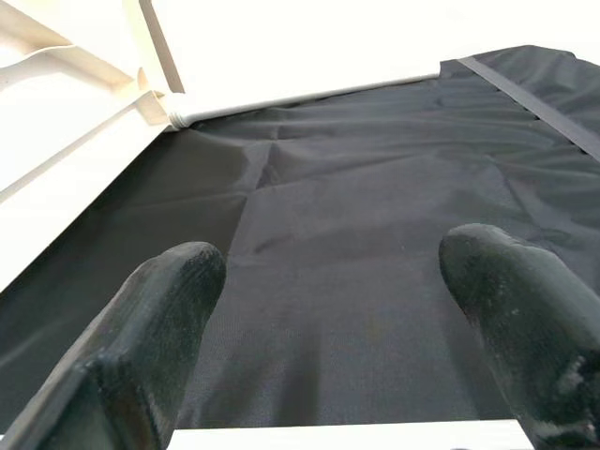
How far is the spot at pixel column 264, row 343 from where the picture was taken?
(A) 40.9 centimetres
(B) 22.0 centimetres
(C) 11.9 centimetres
(D) 6.4 centimetres

B

How much distance lies between the spot at pixel column 41, row 89 and the spot at pixel column 171, row 363, point to point?
(A) 197.6 centimetres
(B) 34.0 centimetres
(C) 109.9 centimetres
(D) 61.1 centimetres

B

Now find how far the spot at pixel column 264, row 343 is from the spot at pixel column 166, row 314.
(A) 8.1 centimetres
(B) 16.1 centimetres

B

How far away does the spot at pixel column 41, row 89 sit from the point where this was shot?
(A) 31.6 centimetres
(B) 57.8 centimetres

A

Q: distance between the spot at pixel column 500, row 253 and the spot at pixel column 309, row 249?
(A) 15.0 centimetres
(B) 21.7 centimetres

B

Has the spot at pixel column 166, row 314 got more than 5 centimetres of space between it and the camera?
(A) No
(B) Yes

B

For this image, determine the depth of the spot at pixel column 500, row 253.
(A) 16.9 centimetres
(B) 7.9 centimetres

B

